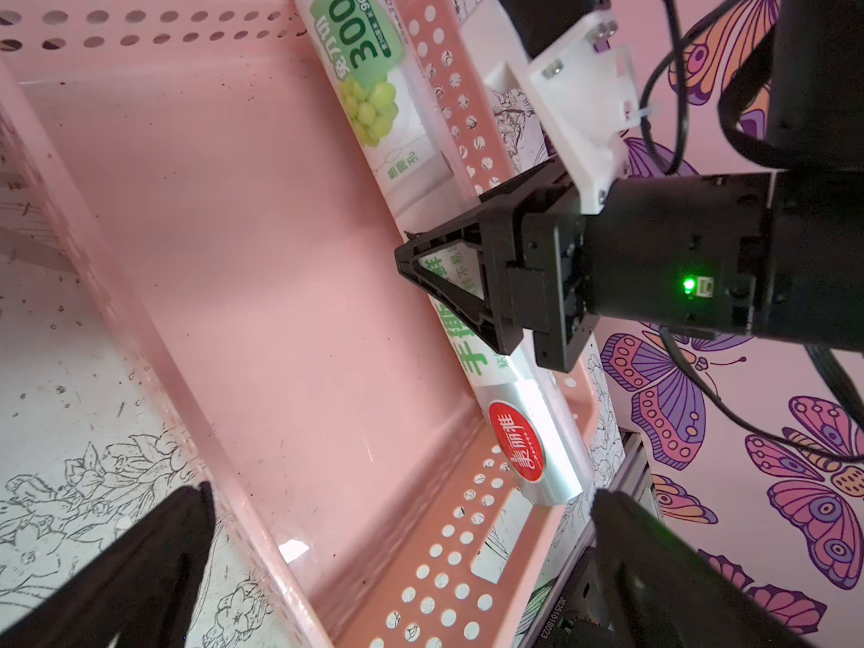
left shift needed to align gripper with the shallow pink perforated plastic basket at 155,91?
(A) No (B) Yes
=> (B)
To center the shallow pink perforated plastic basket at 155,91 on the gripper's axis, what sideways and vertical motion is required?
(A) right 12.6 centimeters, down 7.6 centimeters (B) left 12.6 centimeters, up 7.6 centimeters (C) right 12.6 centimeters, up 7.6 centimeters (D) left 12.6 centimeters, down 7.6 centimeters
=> (B)
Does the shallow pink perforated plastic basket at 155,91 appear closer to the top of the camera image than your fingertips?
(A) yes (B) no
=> (A)
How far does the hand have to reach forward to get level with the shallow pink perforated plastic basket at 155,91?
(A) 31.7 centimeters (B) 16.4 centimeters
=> (B)
